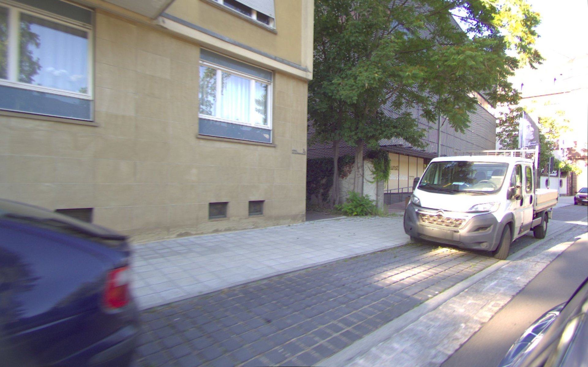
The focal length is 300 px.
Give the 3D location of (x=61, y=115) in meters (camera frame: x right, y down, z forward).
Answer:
(-4.18, -1.13, 5.56)

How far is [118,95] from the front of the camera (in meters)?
6.10

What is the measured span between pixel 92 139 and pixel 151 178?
1291mm

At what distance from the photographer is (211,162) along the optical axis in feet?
24.7

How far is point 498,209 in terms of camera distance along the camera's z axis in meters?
5.98

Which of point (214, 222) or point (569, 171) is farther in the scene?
point (569, 171)

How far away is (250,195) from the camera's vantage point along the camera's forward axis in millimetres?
8367

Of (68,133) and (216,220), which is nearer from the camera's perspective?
(68,133)

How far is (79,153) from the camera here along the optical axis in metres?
5.66

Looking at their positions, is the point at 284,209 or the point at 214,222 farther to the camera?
the point at 284,209

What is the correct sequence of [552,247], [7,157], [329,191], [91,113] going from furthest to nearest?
1. [329,191]
2. [552,247]
3. [91,113]
4. [7,157]

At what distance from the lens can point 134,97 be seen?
6.31 m

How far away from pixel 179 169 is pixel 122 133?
1.37m

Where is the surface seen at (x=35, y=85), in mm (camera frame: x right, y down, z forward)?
(-4525, -1620, 5405)

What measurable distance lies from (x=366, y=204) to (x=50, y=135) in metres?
9.62

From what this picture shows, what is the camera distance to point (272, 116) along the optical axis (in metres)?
8.98

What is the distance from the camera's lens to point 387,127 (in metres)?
10.8

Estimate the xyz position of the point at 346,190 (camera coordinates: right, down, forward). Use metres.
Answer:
(2.41, 0.41, 13.08)

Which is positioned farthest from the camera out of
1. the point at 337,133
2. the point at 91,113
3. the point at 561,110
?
the point at 561,110

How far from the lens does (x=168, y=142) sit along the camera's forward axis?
6.77m

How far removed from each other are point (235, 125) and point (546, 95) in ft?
186

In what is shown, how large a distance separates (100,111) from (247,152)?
351 cm

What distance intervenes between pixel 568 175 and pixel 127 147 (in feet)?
167
